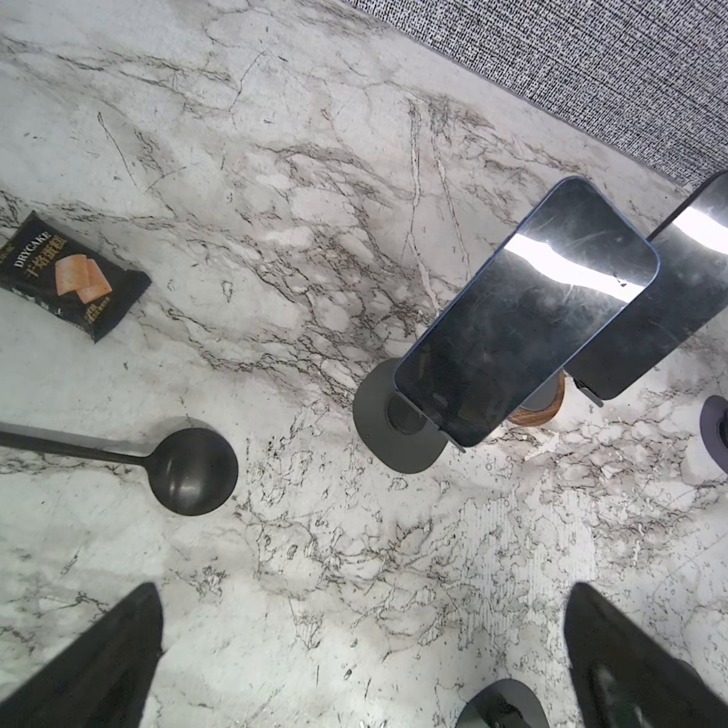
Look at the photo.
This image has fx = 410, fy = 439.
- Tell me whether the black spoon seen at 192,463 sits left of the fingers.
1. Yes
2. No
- 1. Yes
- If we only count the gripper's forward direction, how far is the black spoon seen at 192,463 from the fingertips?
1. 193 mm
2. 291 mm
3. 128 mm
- 3. 128 mm
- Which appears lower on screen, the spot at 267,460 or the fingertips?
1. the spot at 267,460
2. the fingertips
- 2. the fingertips
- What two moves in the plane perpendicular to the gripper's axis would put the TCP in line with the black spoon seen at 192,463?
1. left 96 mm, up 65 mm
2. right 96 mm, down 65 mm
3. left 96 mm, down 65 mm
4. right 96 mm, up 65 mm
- 3. left 96 mm, down 65 mm
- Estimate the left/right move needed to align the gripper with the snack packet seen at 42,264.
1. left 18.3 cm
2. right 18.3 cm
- 1. left 18.3 cm
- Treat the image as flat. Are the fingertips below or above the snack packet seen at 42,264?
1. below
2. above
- 1. below
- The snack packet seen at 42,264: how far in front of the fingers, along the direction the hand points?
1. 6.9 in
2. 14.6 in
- 1. 6.9 in
